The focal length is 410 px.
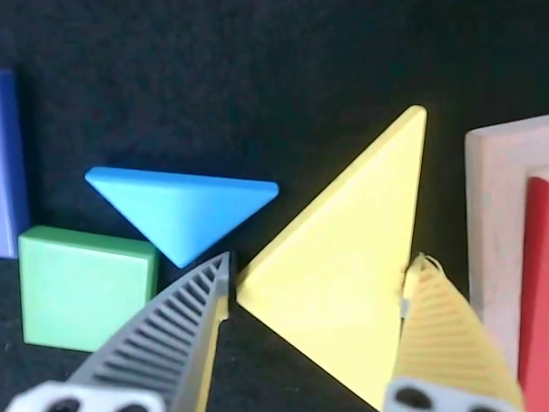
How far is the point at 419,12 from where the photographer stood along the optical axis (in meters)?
0.089

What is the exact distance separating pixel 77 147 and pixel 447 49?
3.50 inches

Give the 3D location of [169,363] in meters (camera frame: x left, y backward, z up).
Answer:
(0.021, -0.083, -0.032)

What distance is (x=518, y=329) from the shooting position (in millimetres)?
114

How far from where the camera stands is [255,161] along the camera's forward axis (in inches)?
4.00

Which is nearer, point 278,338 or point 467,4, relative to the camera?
point 467,4

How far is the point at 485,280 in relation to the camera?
0.108 m

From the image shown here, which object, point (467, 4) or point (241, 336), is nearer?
point (467, 4)

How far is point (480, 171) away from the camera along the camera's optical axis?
97mm

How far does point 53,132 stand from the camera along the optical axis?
9.9 centimetres

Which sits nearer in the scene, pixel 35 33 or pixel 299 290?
pixel 35 33

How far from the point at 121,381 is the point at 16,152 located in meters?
0.059

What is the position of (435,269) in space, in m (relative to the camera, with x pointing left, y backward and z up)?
(-0.042, -0.110, -0.017)

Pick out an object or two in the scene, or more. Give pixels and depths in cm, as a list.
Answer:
- blue triangle (183,203): 9.9 cm
- yellow triangle (347,280): 11.0 cm
- green square block (85,285): 10.5 cm

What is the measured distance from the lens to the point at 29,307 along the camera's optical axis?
0.353 ft

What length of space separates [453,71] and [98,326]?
0.354ft

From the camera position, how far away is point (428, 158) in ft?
0.334

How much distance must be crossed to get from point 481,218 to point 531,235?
1.4cm
